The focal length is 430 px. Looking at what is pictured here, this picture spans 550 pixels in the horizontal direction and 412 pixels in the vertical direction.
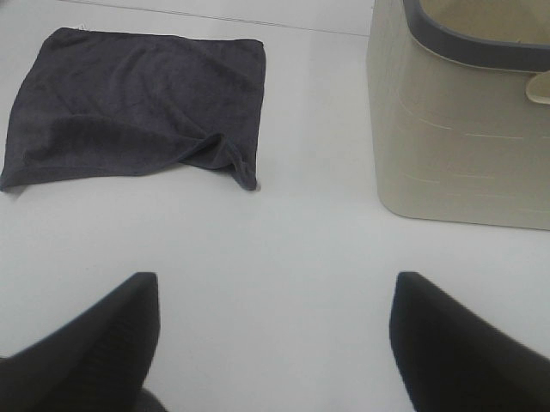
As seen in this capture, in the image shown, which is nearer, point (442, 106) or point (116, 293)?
point (116, 293)

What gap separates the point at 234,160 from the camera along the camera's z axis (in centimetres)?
46.9

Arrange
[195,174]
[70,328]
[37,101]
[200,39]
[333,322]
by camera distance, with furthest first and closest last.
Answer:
[200,39]
[37,101]
[195,174]
[333,322]
[70,328]

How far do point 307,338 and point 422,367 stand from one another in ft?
0.891

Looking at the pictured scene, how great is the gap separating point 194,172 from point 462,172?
0.272 metres

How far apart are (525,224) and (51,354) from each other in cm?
45.8

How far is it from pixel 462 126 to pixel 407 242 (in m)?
0.135

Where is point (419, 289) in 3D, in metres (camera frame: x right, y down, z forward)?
(0.035, 0.024, 0.105)

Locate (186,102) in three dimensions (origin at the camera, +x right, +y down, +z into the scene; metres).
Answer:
(-0.115, -0.115, 0.557)

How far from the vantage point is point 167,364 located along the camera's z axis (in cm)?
34.2

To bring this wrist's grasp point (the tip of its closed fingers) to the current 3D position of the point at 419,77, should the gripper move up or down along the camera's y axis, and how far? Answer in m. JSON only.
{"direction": "up", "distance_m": 0.119}

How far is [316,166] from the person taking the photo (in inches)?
19.44

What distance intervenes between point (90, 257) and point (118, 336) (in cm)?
34.2

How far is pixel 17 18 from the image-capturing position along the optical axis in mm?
677

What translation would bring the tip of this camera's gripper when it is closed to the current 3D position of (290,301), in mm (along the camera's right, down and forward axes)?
(14, 67, 261)

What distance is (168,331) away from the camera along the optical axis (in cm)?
35.9

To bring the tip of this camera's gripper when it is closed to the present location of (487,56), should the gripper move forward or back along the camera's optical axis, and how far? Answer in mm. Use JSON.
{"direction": "forward", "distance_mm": 171}

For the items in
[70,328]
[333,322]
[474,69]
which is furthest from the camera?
[333,322]

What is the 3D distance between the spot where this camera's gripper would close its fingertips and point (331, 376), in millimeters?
252

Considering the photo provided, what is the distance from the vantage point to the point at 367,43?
67.3 centimetres

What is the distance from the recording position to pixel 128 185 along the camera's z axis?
0.461 m

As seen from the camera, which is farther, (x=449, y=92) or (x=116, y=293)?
(x=449, y=92)

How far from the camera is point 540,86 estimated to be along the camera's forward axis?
30.4 centimetres

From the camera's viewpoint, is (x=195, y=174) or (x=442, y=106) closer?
(x=442, y=106)

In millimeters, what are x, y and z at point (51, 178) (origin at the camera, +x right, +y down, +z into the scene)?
(-239, -14, 462)

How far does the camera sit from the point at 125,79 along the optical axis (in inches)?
23.05

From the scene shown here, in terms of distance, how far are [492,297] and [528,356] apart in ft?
1.160
